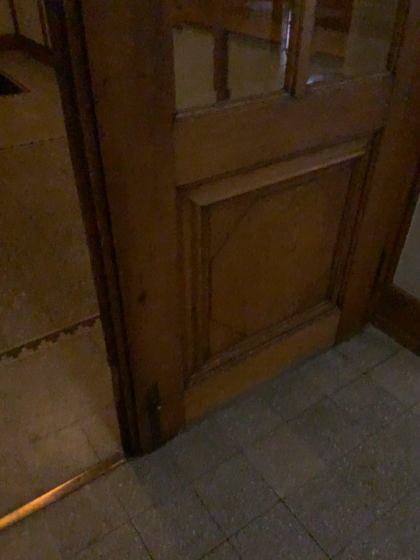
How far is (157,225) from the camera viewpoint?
109 cm

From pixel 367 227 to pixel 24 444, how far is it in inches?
54.2

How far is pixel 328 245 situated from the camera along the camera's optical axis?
5.08 feet

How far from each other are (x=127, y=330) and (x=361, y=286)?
101 cm

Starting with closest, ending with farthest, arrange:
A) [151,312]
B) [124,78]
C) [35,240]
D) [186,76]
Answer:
[124,78], [151,312], [35,240], [186,76]

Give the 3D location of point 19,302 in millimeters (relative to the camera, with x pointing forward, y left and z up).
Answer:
(2172, 884, -130)

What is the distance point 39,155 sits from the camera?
3.59 m

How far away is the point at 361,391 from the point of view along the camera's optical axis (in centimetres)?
173

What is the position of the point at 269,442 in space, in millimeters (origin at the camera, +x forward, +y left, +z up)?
(1555, -200, -561)

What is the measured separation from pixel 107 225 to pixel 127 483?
86 cm

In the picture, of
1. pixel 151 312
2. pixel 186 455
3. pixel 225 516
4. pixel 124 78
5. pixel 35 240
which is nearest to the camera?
pixel 124 78

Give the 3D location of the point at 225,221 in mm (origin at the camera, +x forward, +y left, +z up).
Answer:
(1226, -43, 140)

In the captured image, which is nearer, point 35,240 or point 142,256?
point 142,256

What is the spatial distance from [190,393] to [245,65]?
2247mm

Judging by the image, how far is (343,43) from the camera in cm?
230

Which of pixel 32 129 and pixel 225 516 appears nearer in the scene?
pixel 225 516

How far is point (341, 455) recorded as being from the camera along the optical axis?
4.99 ft

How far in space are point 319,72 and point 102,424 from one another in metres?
1.86

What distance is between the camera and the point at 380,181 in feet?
5.00

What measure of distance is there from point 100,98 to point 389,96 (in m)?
0.89

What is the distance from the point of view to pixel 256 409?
1664 millimetres

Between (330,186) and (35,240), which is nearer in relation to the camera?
(330,186)

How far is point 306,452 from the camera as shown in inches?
60.0
